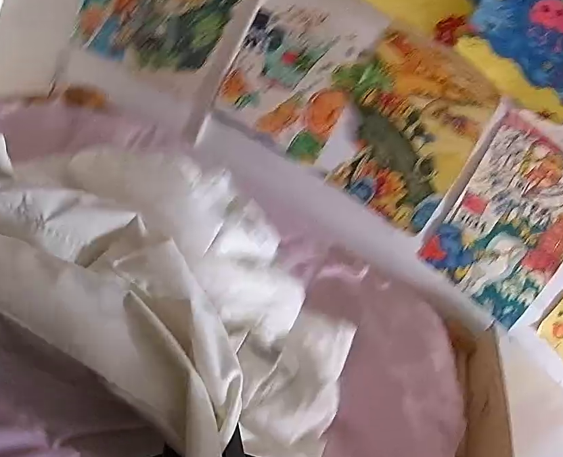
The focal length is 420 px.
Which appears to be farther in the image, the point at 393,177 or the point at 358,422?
the point at 393,177

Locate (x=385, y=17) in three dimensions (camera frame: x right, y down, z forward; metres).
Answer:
(0.225, -0.431, 0.747)

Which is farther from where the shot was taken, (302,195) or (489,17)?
(302,195)

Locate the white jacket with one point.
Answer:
(85, 253)

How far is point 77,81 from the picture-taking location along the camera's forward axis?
1.03m

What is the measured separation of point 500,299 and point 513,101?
397mm

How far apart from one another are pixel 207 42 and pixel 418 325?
2.416ft

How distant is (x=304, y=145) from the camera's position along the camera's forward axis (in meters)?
0.87

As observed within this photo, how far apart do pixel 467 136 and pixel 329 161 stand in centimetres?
29.1

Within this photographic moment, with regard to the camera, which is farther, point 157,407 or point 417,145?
point 417,145

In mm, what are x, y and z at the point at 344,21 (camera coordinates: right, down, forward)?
(146, -429, 776)

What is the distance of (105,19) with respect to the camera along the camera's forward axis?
953 mm

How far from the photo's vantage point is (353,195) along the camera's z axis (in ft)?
2.80

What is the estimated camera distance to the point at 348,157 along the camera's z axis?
84.1 centimetres

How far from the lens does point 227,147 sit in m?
0.93

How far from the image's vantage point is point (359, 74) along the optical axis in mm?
795

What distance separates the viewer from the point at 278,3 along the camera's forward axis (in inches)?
31.93

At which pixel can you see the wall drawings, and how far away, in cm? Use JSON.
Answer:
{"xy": [444, 117], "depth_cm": 75.5}

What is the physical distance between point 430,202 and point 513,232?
0.600 feet
